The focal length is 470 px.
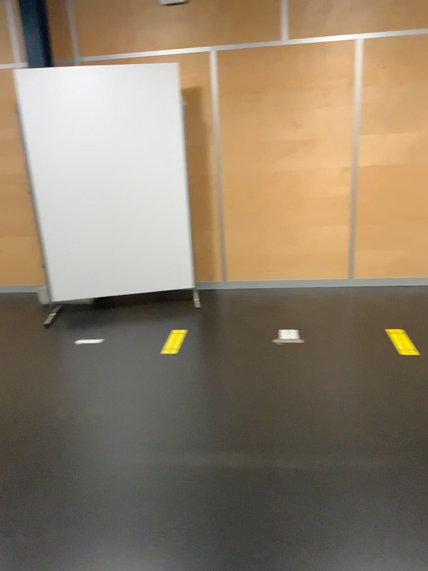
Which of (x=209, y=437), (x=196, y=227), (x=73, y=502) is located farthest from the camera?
(x=196, y=227)

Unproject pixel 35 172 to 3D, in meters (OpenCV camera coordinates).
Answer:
(-1.41, -0.85, 3.77)

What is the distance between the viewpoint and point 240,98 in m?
3.98

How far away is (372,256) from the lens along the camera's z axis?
14.0 ft

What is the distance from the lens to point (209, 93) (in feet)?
13.1

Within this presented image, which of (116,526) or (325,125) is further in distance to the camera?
(325,125)

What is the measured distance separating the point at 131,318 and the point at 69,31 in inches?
96.6

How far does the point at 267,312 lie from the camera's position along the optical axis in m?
3.84

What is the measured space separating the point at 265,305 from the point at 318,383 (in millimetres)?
1311

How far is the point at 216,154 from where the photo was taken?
4141 mm

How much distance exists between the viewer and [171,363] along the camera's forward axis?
3.11m

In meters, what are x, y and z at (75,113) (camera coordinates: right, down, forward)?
(-1.04, -1.25, 3.59)

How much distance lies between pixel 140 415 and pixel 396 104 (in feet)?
10.3

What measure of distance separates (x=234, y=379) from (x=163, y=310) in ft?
4.36

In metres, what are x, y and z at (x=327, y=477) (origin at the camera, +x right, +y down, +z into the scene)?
(0.49, 0.84, 2.02)

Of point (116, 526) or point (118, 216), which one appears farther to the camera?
point (118, 216)

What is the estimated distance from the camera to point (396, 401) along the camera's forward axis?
252 cm

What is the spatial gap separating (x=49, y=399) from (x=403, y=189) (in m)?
3.24

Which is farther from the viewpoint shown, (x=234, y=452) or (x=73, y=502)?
(x=234, y=452)

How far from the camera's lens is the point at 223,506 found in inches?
74.4

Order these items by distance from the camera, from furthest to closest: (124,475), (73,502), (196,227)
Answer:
(196,227)
(124,475)
(73,502)

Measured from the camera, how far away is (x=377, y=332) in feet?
11.0

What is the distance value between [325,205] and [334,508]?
9.27 feet
